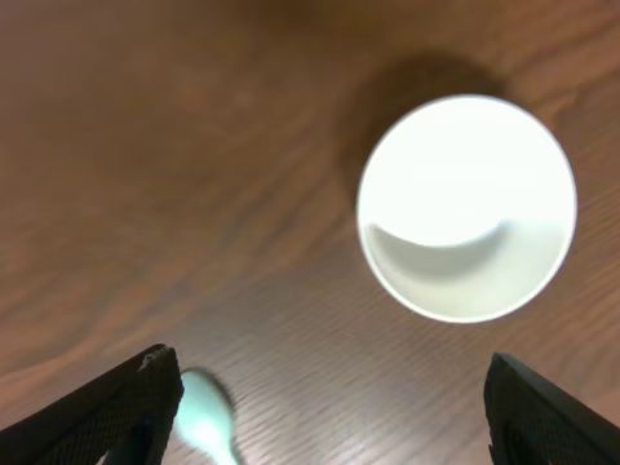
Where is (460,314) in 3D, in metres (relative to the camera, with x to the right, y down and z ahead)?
(0.090, 0.049, 0.246)

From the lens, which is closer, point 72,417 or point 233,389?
point 72,417

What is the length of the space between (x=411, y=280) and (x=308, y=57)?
6.03 inches

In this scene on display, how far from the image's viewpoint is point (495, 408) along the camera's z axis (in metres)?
0.088

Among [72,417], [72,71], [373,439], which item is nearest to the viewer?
[72,417]

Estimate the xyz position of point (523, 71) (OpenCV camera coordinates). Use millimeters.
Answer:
(140, -105, 266)

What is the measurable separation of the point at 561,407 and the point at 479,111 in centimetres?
21.4

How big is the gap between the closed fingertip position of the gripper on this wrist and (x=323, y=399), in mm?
194

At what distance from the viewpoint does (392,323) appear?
273mm

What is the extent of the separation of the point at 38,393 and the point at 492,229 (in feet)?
1.005

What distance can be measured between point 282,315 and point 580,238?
20.7 cm

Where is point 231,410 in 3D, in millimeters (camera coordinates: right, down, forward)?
(-50, 114, 272)

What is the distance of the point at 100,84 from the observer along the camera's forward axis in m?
0.255

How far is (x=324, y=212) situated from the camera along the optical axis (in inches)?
10.49

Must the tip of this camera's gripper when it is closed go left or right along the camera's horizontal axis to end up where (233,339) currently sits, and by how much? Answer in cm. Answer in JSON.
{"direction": "left", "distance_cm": 5.2}

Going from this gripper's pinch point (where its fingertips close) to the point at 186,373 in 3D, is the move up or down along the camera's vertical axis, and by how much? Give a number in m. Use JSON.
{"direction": "down", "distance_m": 0.055}

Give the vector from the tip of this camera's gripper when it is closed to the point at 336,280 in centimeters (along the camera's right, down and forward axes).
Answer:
(1.4, -0.3, 17.5)

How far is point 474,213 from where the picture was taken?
0.269m

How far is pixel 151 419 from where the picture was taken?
85 millimetres

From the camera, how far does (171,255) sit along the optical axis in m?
0.264

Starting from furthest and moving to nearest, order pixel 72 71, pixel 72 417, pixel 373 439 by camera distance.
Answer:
pixel 373 439, pixel 72 71, pixel 72 417

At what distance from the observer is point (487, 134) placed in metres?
0.257

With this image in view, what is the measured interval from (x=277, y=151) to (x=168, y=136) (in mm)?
67

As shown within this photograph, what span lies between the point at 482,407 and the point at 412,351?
2.51 inches

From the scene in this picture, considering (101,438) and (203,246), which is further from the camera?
(203,246)

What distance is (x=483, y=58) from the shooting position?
0.868 feet
